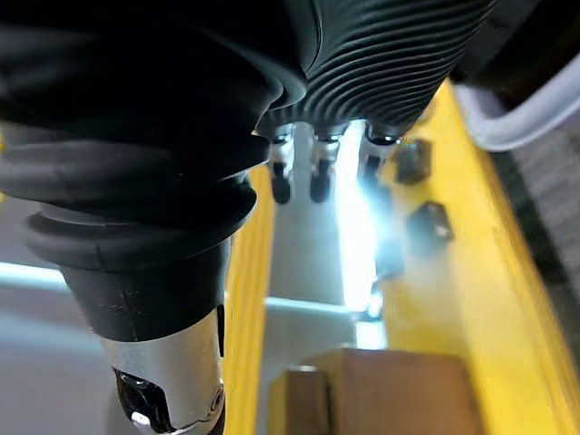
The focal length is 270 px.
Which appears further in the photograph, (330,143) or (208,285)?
(330,143)

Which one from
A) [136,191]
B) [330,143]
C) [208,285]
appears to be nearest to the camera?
[136,191]

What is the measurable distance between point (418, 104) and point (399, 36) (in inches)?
1.19

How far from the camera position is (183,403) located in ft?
0.293

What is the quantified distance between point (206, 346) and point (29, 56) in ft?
0.262

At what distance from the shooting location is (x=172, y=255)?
6.1 cm

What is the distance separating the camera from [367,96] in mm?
88

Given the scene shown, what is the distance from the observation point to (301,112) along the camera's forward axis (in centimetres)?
9.6

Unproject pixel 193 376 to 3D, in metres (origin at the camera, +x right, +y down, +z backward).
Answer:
(-0.031, 0.051, -0.087)

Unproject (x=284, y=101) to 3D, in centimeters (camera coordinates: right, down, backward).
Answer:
(-0.2, -3.1, -7.5)

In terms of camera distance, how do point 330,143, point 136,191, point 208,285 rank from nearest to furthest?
point 136,191 → point 208,285 → point 330,143

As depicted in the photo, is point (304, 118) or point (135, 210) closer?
point (135, 210)

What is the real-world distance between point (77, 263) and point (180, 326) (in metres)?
0.031

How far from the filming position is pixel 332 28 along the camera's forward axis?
0.064 metres

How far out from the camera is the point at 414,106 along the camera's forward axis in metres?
0.094

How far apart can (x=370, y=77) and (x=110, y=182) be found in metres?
0.072

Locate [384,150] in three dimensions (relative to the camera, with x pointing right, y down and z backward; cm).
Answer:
(4.6, -3.2, -13.8)

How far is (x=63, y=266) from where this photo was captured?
6.0cm

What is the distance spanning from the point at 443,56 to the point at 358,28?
0.026 m

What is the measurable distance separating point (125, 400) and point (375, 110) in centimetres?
12.4

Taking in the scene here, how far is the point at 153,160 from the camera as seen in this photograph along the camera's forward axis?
5.2 cm

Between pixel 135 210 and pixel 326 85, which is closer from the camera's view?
pixel 135 210

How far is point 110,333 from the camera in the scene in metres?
0.072
